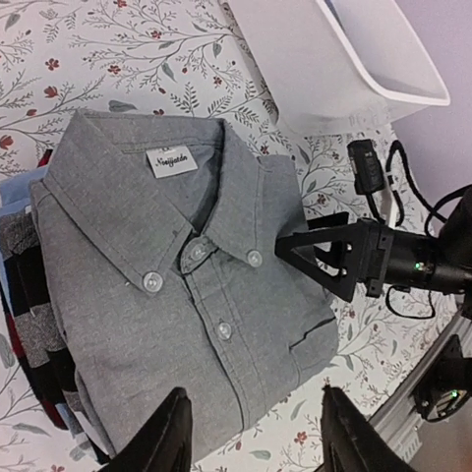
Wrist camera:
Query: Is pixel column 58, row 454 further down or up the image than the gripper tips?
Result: Down
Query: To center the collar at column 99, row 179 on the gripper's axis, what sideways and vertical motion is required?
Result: 8.9 centimetres to the left; 3.9 centimetres up
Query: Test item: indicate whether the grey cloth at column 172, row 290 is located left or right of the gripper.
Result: Left
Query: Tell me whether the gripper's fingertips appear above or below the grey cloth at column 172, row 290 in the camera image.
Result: Below
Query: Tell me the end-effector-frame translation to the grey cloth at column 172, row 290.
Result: 5.3 centimetres to the left; 3.4 centimetres down; 10.5 centimetres forward
